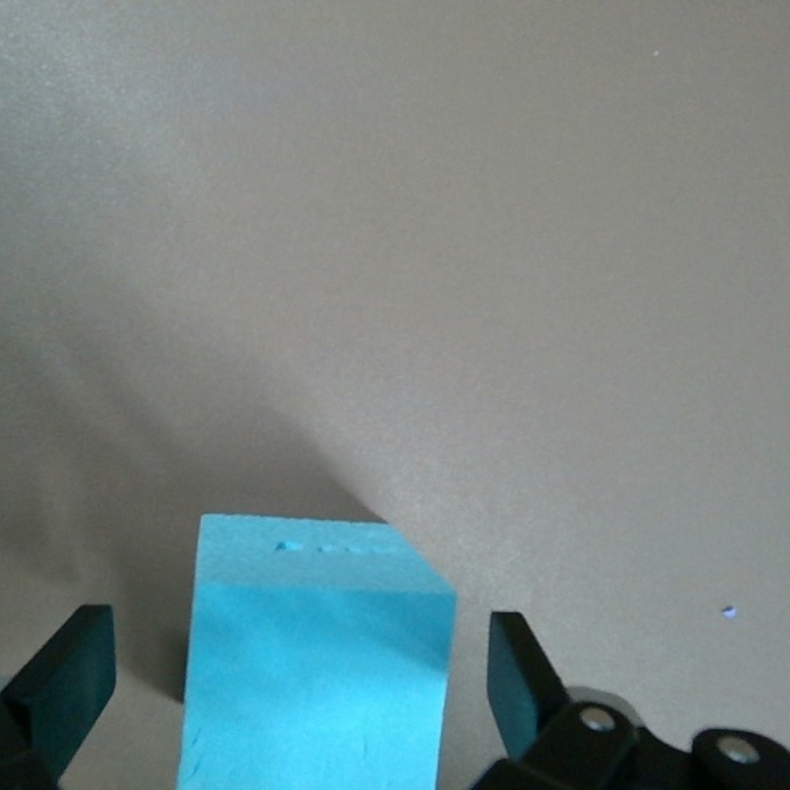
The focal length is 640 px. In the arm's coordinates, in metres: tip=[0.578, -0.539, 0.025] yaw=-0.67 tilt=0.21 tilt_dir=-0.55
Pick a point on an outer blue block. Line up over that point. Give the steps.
Outer blue block: at (325, 621)
Going straight down, the gripper lands at: (302, 643)
Offset right in the image ~ 0.000 m
Offset up in the image ~ 0.021 m
Image right, in the arm's axes = (cos(yaw), sin(yaw)) = (cos(-0.67), sin(-0.67)) = (0.784, -0.621)
Image up, in the arm's axes = (-sin(yaw), cos(yaw)) = (0.621, 0.784)
Move = offset right * image right + offset up * image up = 0.000 * (0.784, -0.621) + 0.021 * (0.621, 0.784) = (0.013, 0.016) m
Goal = tip + move = (0.578, -0.539) + (0.013, 0.016) = (0.591, -0.523) m
Distance to move = sqrt(0.013**2 + 0.016**2) = 0.021 m
Already lined up (within 0.02 m)? 0.021 >= 0.02, so no
